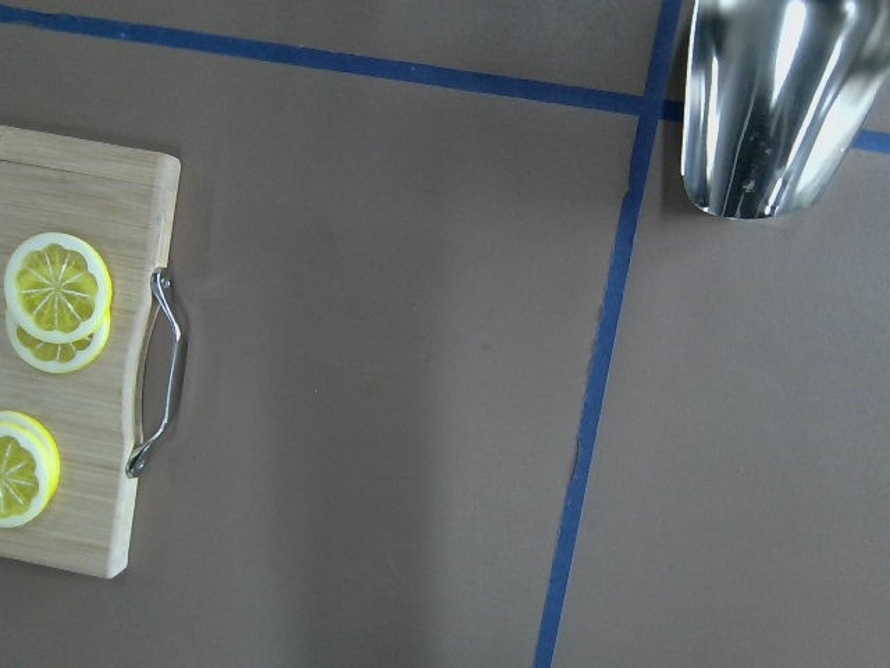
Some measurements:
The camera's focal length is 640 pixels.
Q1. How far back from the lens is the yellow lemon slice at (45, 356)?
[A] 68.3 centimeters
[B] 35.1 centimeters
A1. [B] 35.1 centimeters

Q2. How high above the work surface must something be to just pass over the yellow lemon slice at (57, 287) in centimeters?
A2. 2.3 centimeters

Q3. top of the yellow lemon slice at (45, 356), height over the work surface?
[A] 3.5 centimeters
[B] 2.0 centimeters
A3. [B] 2.0 centimeters

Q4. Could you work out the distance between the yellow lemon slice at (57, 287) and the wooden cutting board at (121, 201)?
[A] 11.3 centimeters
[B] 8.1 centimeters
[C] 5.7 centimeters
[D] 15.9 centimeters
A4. [C] 5.7 centimeters

